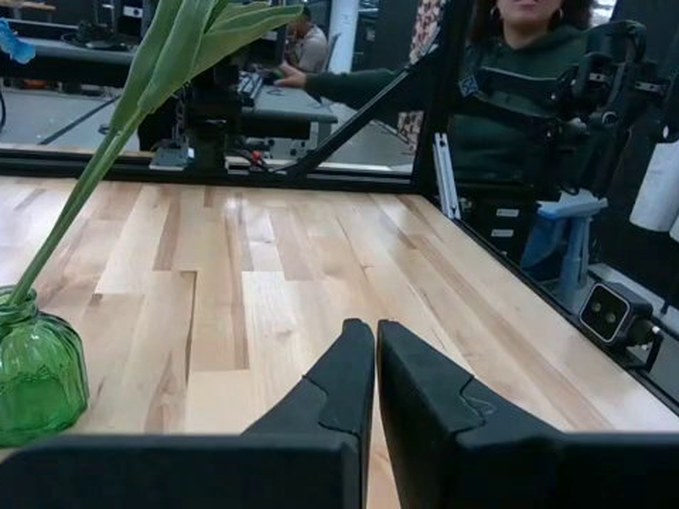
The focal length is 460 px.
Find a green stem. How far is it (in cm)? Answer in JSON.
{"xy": [108, 150], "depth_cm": 23.7}
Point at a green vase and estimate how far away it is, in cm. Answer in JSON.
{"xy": [13, 369], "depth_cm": 24.2}
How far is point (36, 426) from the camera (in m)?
0.26
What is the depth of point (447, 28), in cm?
67.5
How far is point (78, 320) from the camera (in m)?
0.36
